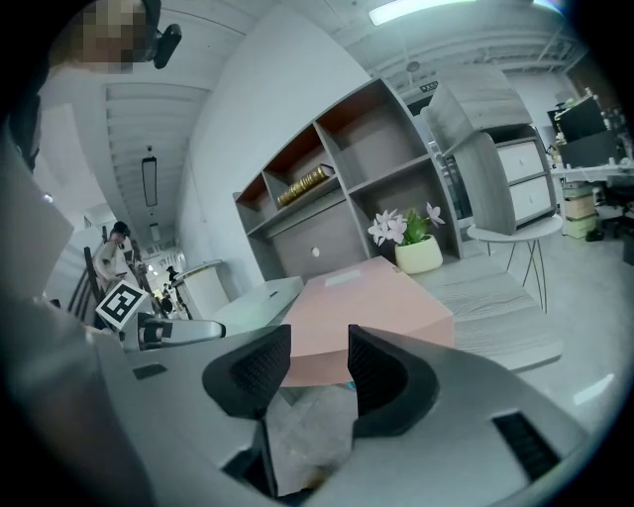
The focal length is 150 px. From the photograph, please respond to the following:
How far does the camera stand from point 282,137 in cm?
63.6

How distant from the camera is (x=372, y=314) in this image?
0.589 ft

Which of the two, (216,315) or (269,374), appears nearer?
(269,374)

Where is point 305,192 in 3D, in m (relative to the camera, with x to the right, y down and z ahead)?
(-0.045, -0.211, 0.497)

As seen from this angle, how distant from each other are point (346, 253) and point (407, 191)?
1.122ft

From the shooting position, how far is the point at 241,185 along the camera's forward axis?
92.9 cm

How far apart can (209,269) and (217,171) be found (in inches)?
34.15

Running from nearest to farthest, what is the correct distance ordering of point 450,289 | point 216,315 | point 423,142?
point 450,289, point 423,142, point 216,315

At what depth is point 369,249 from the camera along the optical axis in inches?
17.96

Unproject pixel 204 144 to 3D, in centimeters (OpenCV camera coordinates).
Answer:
(-118.9, -114.1, 112.5)

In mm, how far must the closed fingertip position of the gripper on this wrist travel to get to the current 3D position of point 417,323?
113

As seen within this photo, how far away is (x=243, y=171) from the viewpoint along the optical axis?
878 mm

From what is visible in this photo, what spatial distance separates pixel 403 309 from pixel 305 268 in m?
0.662

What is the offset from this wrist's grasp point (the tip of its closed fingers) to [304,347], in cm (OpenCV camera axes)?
(-1.0, 6.2, 5.9)

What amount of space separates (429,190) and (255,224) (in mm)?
861

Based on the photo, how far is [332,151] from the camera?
1.406 feet

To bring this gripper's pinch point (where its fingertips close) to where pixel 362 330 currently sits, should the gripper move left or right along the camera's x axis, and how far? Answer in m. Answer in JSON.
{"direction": "right", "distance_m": 0.037}

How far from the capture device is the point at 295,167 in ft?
2.116

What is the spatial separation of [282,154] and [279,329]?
25.11 inches

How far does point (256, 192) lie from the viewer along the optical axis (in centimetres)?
77.7

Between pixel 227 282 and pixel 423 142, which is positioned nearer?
pixel 423 142

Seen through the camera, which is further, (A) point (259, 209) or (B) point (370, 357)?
(A) point (259, 209)

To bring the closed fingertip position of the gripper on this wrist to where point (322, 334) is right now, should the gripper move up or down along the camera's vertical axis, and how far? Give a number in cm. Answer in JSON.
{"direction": "down", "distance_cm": 5.2}

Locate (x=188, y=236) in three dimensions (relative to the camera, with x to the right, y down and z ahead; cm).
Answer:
(-240.9, -31.6, 225.8)

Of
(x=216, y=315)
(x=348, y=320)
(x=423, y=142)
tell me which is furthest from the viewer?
(x=216, y=315)

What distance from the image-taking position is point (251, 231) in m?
0.757

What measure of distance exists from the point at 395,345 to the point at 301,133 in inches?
24.05
